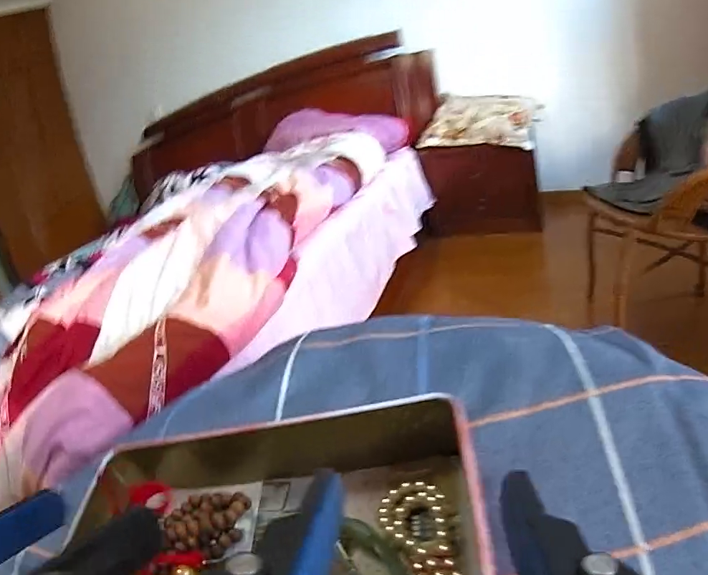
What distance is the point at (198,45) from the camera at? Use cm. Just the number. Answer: 233
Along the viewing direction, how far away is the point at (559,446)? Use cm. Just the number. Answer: 18
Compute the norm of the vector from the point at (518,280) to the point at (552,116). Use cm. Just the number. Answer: 101
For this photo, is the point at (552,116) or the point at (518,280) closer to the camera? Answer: point at (518,280)
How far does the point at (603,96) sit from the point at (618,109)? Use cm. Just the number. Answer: 10
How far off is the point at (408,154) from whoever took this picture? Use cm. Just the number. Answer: 187
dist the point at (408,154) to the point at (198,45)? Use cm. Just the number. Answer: 162
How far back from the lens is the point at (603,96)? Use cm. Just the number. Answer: 180
